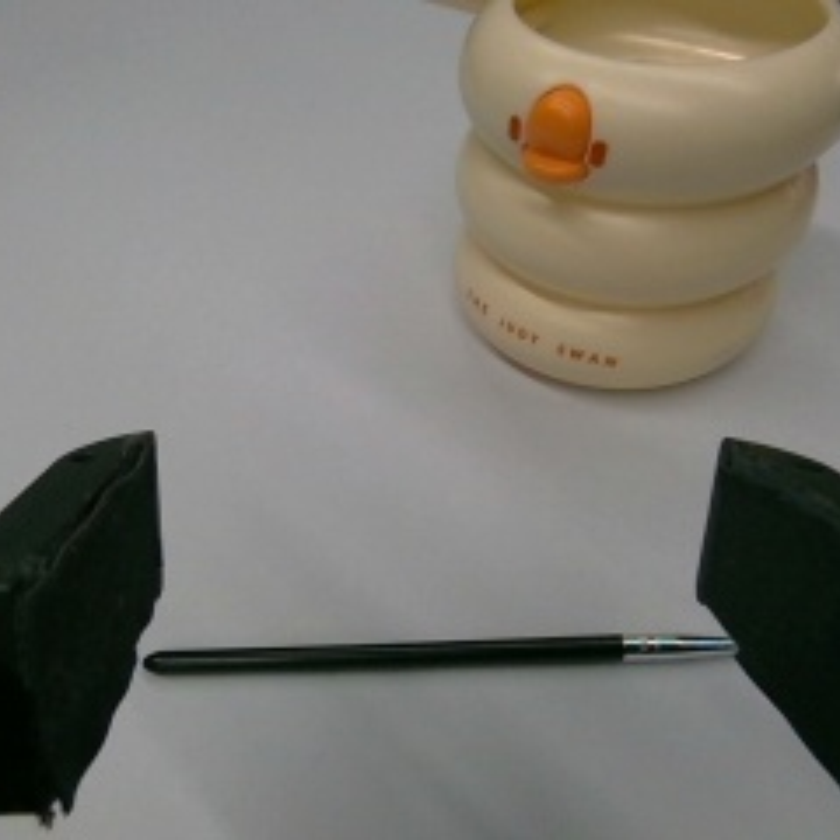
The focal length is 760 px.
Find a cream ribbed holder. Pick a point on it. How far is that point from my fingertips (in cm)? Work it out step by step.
Where the fingertips would meet: pixel (416, 464), depth ~ 11.2 cm
Cream ribbed holder: pixel (659, 110), depth ~ 17.1 cm
Ahead = object depth - fingertip depth = 17.1 - 11.2 = 5.9 cm
Right of the fingertips ~ 6.0 cm
Down from the fingertips ~ -7.6 cm
Total distance = sqrt(ahead**2 + right**2 + down**2) = sqrt(5.9**2 + 6.0**2 + (-7.6)**2) = 11.3 cm
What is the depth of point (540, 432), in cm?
22.7
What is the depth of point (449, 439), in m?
0.228
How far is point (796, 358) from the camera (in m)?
0.241
